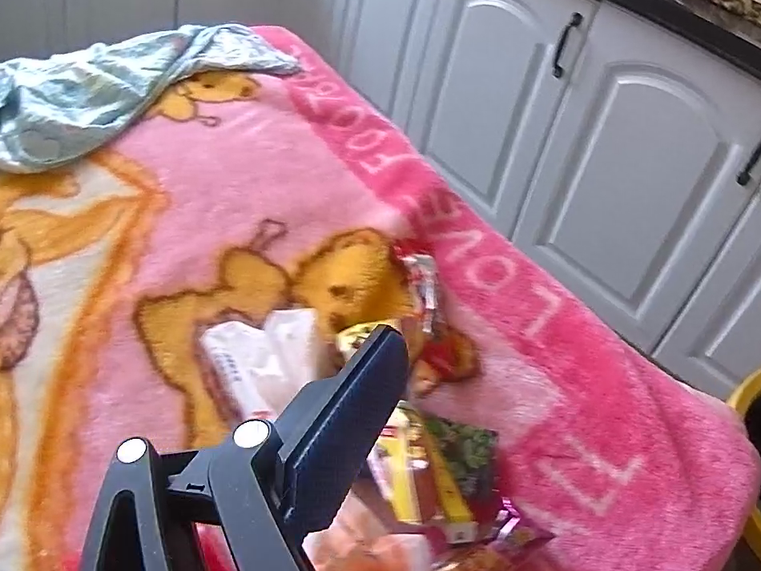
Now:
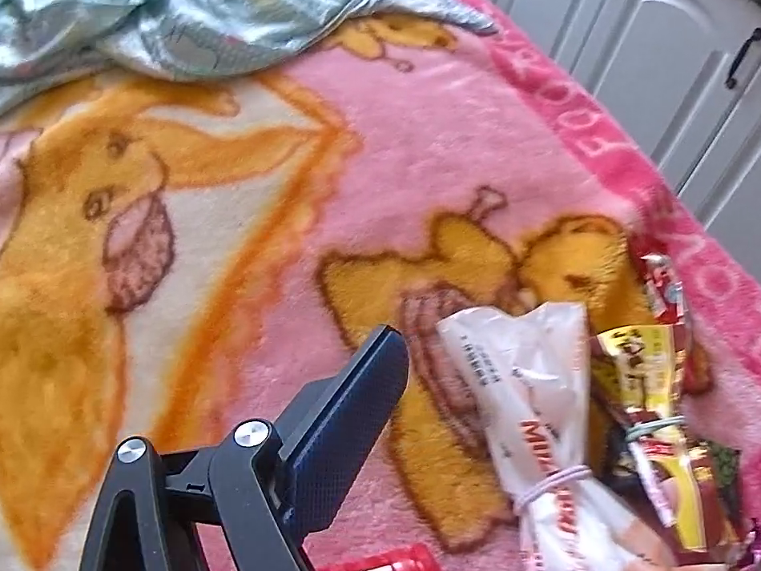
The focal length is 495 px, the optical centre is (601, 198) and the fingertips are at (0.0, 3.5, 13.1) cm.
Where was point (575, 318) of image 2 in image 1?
[307, 323]
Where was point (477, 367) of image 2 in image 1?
[223, 371]
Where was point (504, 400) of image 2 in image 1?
[244, 396]
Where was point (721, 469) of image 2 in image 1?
[470, 449]
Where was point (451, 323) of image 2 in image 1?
[208, 339]
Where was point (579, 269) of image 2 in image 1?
[341, 280]
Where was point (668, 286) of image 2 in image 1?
[422, 283]
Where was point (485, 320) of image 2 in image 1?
[232, 333]
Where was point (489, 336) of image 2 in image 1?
[234, 345]
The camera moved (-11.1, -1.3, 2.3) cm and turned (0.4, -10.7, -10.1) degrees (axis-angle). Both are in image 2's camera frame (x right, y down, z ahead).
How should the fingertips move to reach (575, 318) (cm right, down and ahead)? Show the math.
In image 1: (307, 323)
Lens distortion: too large to triangulate
Estimated depth ≈ 22.4 cm
Right of the camera ≈ -1.2 cm
Down from the camera ≈ 5.6 cm
Offset = (right, down, depth) − fingertips = (-1.2, 5.6, 22.4) − (0.0, 3.5, 13.1) = (-1.2, 2.1, 9.3) cm
If I closed now, would that point be between the fingertips? no
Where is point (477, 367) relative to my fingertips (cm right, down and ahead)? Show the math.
In image 1: (223, 371)
Lens distortion: too large to triangulate
Estimated depth ≈ 18.8 cm
Right of the camera ≈ -5.1 cm
Down from the camera ≈ 6.9 cm
Offset = (right, down, depth) − fingertips = (-5.1, 6.9, 18.8) − (0.0, 3.5, 13.1) = (-5.1, 3.4, 5.7) cm
If I closed now, would that point be between the fingertips? no
